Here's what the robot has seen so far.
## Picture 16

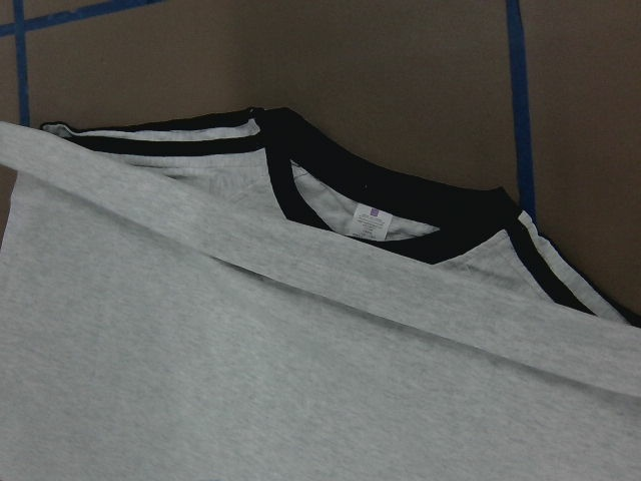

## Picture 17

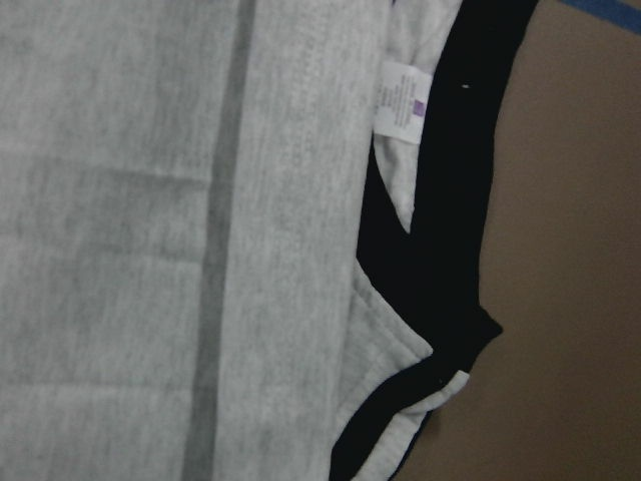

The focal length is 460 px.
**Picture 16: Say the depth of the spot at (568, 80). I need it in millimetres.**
Close to 296 mm.

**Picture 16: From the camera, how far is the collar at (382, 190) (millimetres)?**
It's roughly 320 mm from the lens.

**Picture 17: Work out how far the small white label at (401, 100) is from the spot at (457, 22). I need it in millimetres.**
I'd say 36 mm.

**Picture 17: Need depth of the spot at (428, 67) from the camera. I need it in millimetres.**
159 mm or so.

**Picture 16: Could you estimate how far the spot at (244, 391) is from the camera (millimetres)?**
I'd say 341 mm.

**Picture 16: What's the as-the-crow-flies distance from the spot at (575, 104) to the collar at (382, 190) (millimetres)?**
Roughly 133 mm.

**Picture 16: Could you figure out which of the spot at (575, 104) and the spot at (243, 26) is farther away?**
The farther one is the spot at (243, 26).

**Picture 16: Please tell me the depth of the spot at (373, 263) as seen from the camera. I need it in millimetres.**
It's 312 mm away.

